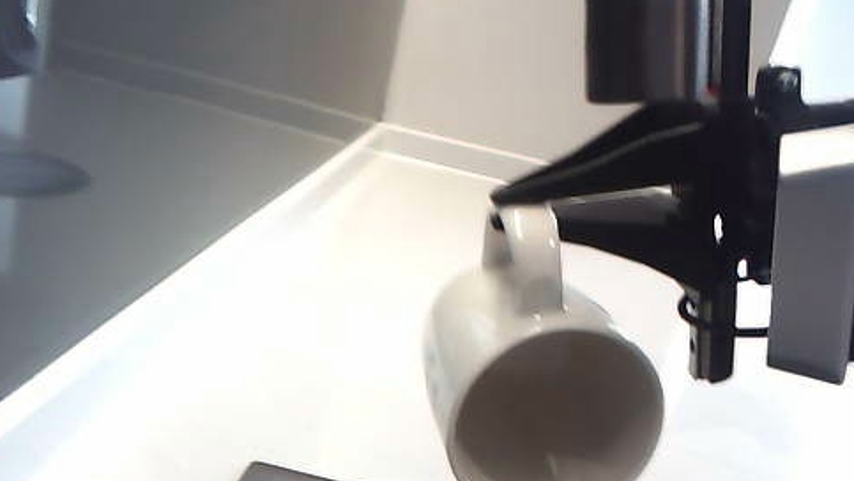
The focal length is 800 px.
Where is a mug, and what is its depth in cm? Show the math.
Location: (543, 395)
Endpoints: (439, 431), (608, 318)
Apparent span = sqrt((608 - 439)**2 + (431 - 318)**2) = 203 px
True span ~ 7.9 cm
Depth = focal length * true span / apparent span = 800 * 7.9 / 203 = 31.1 cm
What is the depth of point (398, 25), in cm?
128.5
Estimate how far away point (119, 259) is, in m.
0.544
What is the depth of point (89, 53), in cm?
45.2
